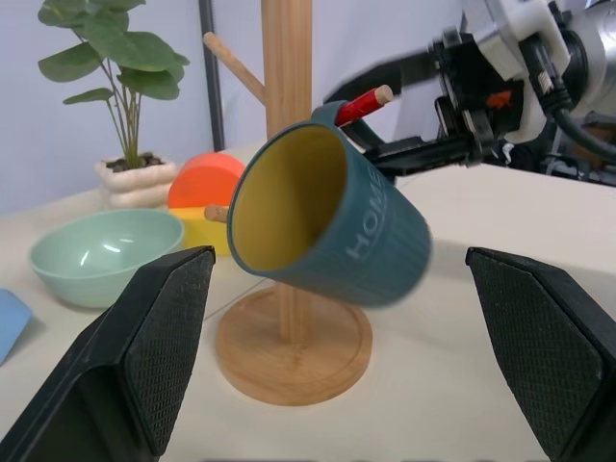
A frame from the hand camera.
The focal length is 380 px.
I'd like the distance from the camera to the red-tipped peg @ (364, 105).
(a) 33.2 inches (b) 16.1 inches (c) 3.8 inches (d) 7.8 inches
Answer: (d)
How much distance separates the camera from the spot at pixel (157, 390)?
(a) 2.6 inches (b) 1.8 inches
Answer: (a)
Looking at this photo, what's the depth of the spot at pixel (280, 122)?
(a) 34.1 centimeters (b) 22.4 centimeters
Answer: (b)
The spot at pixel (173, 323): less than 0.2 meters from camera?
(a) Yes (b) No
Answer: (a)
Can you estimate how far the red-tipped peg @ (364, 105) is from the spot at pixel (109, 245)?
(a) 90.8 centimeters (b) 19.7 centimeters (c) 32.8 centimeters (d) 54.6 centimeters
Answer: (c)
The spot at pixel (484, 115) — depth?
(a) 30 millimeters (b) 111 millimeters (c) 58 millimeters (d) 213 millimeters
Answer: (d)
